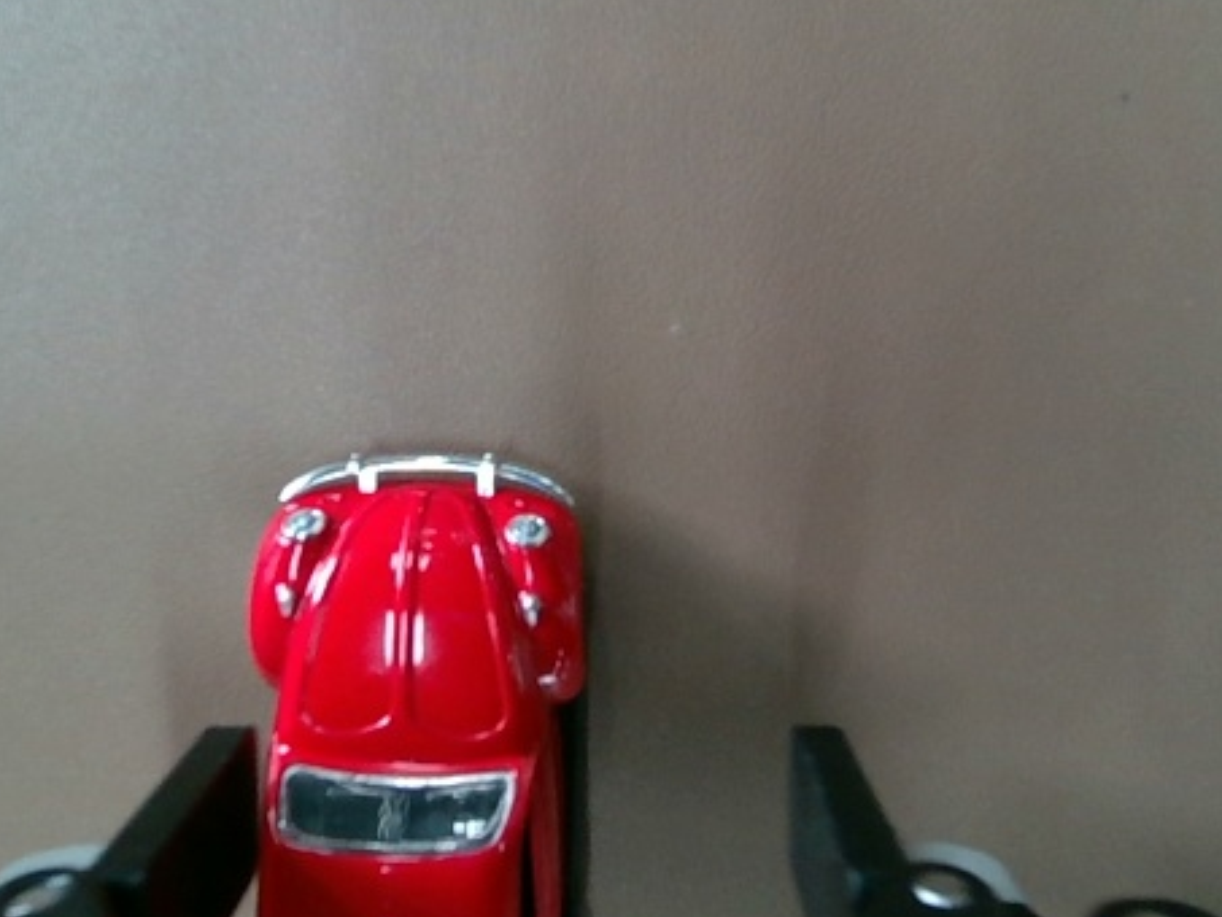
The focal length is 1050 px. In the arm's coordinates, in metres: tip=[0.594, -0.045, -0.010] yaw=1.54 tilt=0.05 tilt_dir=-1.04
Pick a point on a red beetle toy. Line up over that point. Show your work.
Red beetle toy: pixel (416, 772)
Going straight down, the gripper lands at: (525, 760)
Offset right in the picture: about -0.009 m
Offset up in the picture: about 0.016 m
Picture right, in the arm's axes = (cos(yaw), sin(yaw)) = (cos(1.54), sin(1.54)) = (0.031, 1.000)
Picture up, in the arm's axes = (-sin(yaw), cos(yaw)) = (-1.000, 0.031)
Move = offset right * picture right + offset up * picture up = -0.009 * (0.031, 1.000) + 0.016 * (-1.000, 0.031) = (-0.016, -0.009) m
Target = tip + move = (0.594, -0.045) + (-0.016, -0.009) = (0.578, -0.054) m
Length of the move = sqrt((-0.016)^2 + (-0.009)^2) = 0.018 m
Lined up before moving (within 0.02 m)? 0.018 < 0.02, so yes
